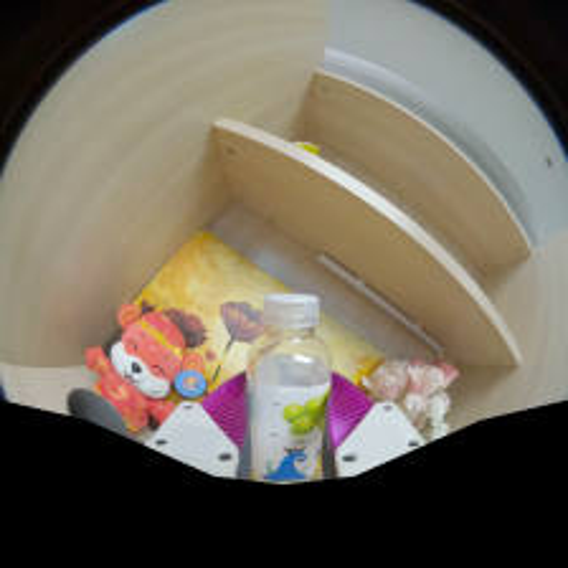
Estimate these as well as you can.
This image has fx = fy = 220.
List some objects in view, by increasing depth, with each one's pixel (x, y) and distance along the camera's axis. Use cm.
1. pink artificial flower: [417, 409]; 23.6 cm
2. red plush toy: [140, 368]; 24.0 cm
3. pink artificial flower: [424, 381]; 26.9 cm
4. pink artificial flower: [447, 371]; 27.0 cm
5. yellow object: [313, 148]; 28.6 cm
6. pink artificial flower: [389, 381]; 29.2 cm
7. yellow object: [368, 363]; 40.6 cm
8. yellow floral painting: [209, 280]; 41.8 cm

